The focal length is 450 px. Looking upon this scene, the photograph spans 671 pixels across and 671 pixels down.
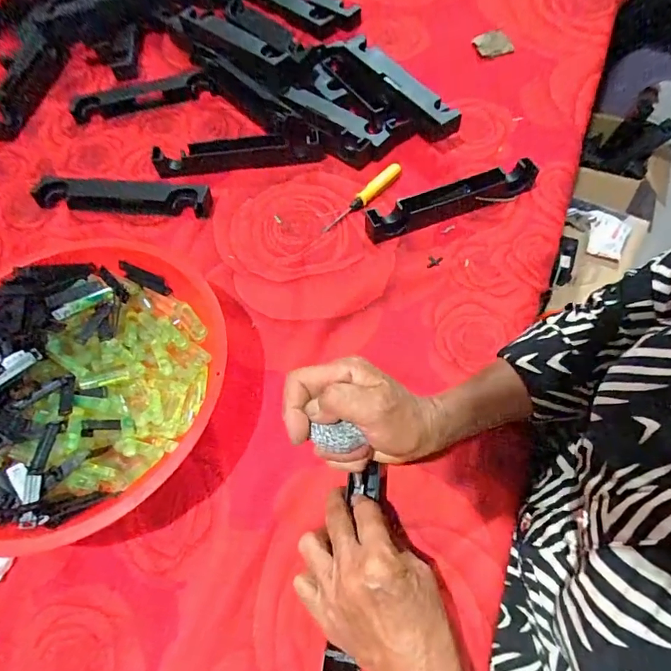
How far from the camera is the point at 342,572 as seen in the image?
27.9 centimetres

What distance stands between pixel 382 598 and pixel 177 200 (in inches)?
17.54

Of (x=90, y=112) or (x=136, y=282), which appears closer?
(x=136, y=282)

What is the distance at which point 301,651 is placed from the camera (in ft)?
1.018

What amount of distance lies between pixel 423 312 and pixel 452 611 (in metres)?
0.248

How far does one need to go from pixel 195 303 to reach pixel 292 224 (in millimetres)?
164

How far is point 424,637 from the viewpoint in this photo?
257 millimetres

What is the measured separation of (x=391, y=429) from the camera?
0.281 meters

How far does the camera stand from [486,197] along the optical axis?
498 mm

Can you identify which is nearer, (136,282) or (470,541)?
(470,541)

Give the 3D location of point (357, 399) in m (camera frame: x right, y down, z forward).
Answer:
(0.014, 0.040, 0.283)

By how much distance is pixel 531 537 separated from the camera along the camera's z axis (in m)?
0.304

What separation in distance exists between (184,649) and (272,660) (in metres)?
0.063

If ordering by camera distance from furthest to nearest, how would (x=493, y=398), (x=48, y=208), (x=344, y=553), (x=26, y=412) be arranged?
(x=48, y=208)
(x=26, y=412)
(x=493, y=398)
(x=344, y=553)

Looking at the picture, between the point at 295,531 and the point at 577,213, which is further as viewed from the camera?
the point at 577,213

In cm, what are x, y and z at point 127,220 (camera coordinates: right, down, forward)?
(-23.3, -12.9, 50.3)

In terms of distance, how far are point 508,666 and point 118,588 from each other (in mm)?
289

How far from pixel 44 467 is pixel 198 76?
1.848 feet

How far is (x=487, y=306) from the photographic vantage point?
17.33 inches

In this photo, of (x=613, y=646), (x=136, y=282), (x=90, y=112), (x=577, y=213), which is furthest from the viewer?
(x=577, y=213)

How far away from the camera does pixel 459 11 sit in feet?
2.506

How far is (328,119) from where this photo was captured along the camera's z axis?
55.0 cm

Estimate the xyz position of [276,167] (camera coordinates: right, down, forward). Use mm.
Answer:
(-72, -204, 546)
